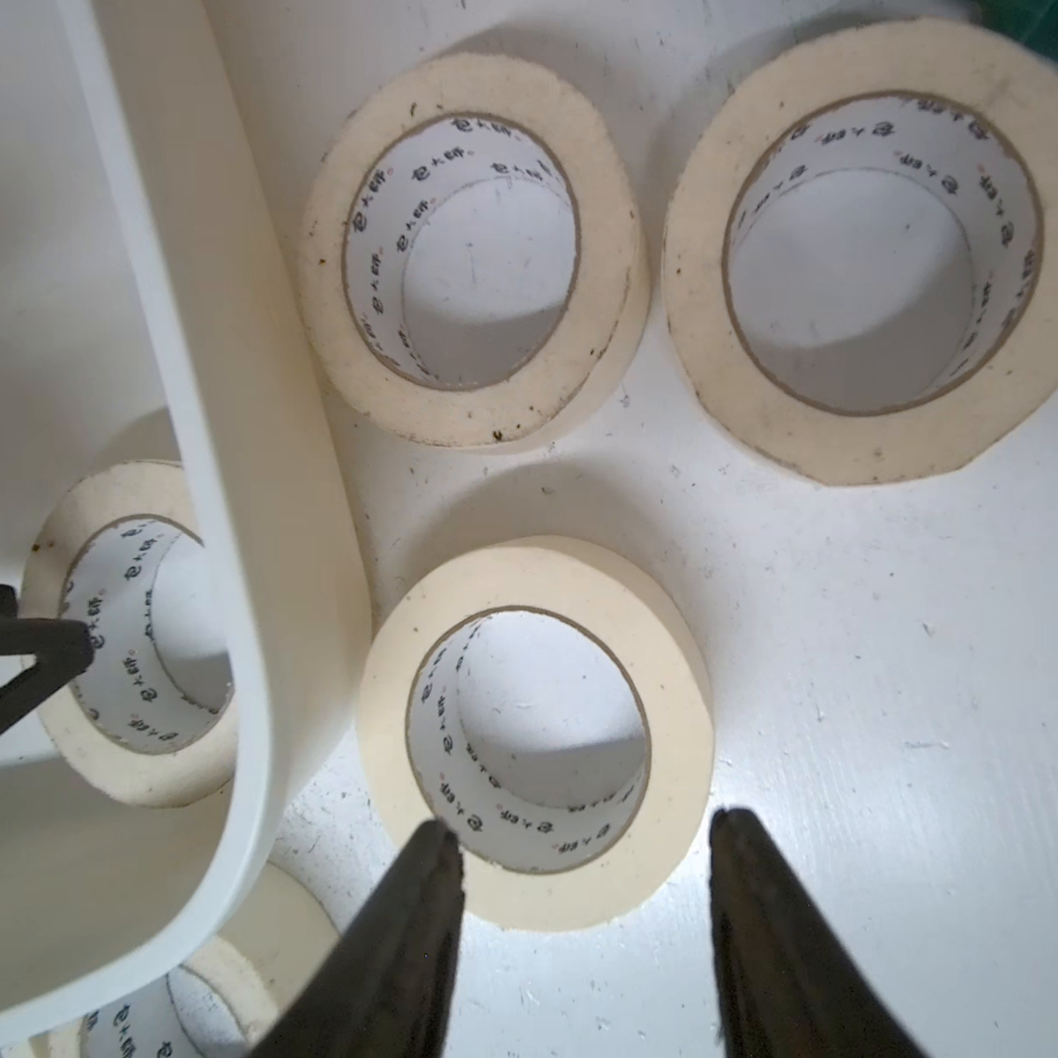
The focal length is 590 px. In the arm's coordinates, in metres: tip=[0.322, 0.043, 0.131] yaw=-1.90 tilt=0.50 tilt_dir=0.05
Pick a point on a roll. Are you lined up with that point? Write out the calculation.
Roll: at (928, 100)
Going straight down, the gripper lands at: (631, 698)
Error right in the picture ≈ 0.079 m
Error up in the picture ≈ 0.156 m
Picture right, in the arm's axes = (cos(yaw), sin(yaw)) = (cos(-1.90), sin(-1.90)) = (-0.323, -0.946)
Picture up, in the arm's axes = (-sin(yaw), cos(yaw)) = (0.946, -0.323)
Move = error right × picture right + error up × picture up = 0.079 × (-0.323, -0.946) + 0.156 × (0.946, -0.323) = (0.122, -0.125) m
New position = tip + move = (0.322, 0.043) + (0.122, -0.125) = (0.444, -0.082) m
Length of the move = √(0.122² + (-0.125)²) = 0.175 m
Lined up (within 0.02 m)? 0.175 ≥ 0.02, so no
